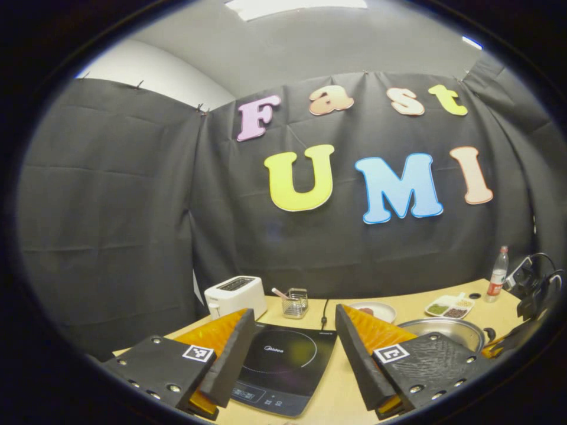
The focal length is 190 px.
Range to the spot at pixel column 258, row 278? roughly 688 mm
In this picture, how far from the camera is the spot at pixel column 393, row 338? roughly 75 mm
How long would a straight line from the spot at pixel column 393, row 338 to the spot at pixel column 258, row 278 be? roughly 667 mm
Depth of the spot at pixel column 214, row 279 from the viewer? roughly 966 mm
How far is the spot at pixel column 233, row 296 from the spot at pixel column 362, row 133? roughly 939 mm
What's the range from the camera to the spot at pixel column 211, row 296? roughly 511 mm
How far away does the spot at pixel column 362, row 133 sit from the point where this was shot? roughly 783 mm
